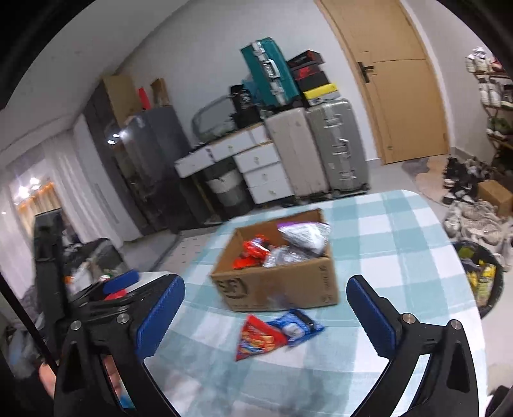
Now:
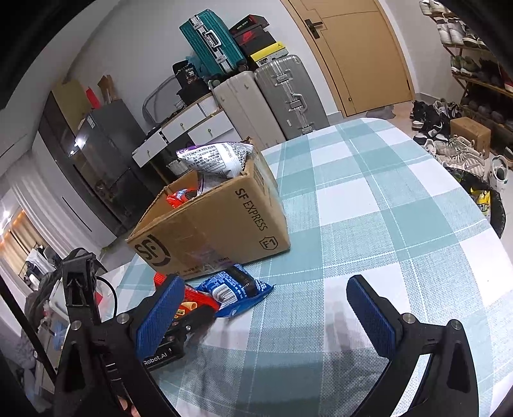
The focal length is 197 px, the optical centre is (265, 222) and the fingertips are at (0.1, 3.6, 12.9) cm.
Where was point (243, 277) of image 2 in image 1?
[306, 319]
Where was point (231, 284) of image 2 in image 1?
[300, 324]
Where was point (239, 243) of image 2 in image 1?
[306, 295]
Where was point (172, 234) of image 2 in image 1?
[258, 282]
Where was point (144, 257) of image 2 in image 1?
[221, 289]
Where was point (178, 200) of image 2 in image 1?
[257, 250]
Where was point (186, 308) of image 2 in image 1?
[264, 340]
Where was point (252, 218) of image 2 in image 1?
[323, 283]
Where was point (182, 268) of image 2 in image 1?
[253, 303]
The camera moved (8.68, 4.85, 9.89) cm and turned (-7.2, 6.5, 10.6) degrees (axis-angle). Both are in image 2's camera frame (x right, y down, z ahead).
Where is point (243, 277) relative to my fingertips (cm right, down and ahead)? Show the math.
Match in image 1: (306, 319)
Lens distortion: too large to triangulate
Depth ≈ 22.4 cm
Right of the camera ≈ -2.6 cm
Down from the camera ≈ 6.5 cm
Offset = (right, down, depth) - fingertips = (-2.6, 6.5, 22.4) - (0.1, 3.6, 12.9) = (-2.7, 2.9, 9.5) cm
Between the fingers? no
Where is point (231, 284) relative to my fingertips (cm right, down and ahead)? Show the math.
Match in image 1: (300, 324)
Lens distortion: too large to triangulate
Depth ≈ 21.6 cm
Right of the camera ≈ -3.9 cm
Down from the camera ≈ 7.1 cm
Offset = (right, down, depth) - fingertips = (-3.9, 7.1, 21.6) - (0.1, 3.6, 12.9) = (-4.0, 3.5, 8.7) cm
Between the fingers? no
